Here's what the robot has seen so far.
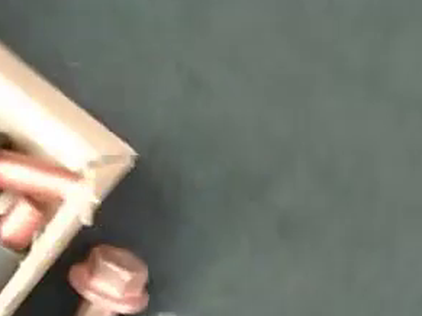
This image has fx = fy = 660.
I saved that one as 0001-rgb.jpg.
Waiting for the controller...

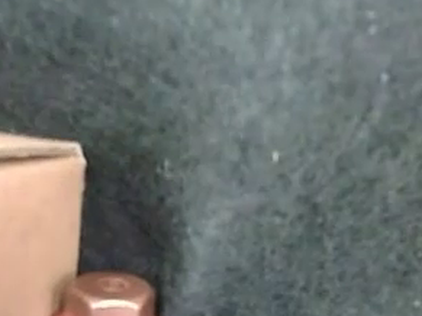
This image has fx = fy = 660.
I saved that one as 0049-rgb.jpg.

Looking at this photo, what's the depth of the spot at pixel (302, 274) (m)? About 0.132 m from the camera.
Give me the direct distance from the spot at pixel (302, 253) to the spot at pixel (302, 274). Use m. 0.005 m or so.
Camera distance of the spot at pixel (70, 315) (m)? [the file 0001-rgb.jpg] About 0.161 m from the camera.
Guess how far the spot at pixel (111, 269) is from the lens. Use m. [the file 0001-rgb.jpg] Roughly 0.146 m from the viewpoint.
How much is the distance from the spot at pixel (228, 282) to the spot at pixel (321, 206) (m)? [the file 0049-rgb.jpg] Around 0.026 m, point to point.
